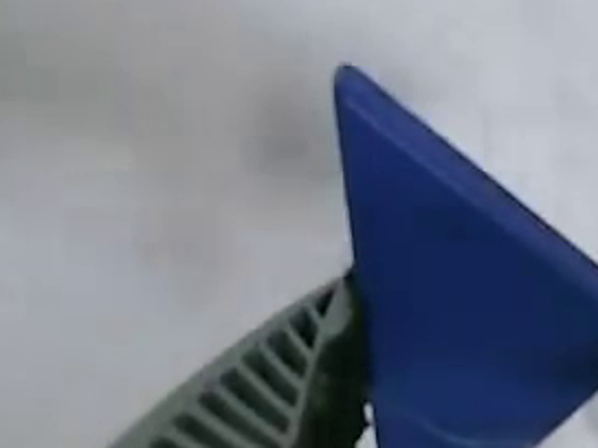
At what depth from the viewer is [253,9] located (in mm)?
139

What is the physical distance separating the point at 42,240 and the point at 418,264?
76mm

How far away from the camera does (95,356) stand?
0.187 metres

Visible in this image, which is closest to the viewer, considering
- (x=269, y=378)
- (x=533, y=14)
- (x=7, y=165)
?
(x=269, y=378)

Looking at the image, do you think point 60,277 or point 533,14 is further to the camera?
point 60,277

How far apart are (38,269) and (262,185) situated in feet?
0.136

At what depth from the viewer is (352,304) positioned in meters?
0.122

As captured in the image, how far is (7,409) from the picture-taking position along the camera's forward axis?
0.197m

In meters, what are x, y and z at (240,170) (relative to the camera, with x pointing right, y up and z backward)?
(-0.009, 0.008, -0.157)

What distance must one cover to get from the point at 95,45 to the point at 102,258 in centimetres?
4.1

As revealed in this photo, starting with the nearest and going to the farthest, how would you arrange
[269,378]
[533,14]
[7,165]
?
[269,378] < [533,14] < [7,165]

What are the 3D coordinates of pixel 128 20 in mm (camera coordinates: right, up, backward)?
(-23, 28, -141)

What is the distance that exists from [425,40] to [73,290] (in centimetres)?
7.6

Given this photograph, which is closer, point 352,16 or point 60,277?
point 352,16

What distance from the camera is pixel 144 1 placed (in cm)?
13.9

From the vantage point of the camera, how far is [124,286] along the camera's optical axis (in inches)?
6.91

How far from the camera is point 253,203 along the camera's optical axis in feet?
0.531

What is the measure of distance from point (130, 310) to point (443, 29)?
7.6 cm

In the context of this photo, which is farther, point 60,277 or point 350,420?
point 60,277

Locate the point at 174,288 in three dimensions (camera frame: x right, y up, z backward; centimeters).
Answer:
(-2.1, -1.1, -17.5)

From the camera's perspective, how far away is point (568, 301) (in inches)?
4.45

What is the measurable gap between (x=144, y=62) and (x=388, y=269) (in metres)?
0.051

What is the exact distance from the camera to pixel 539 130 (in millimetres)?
149
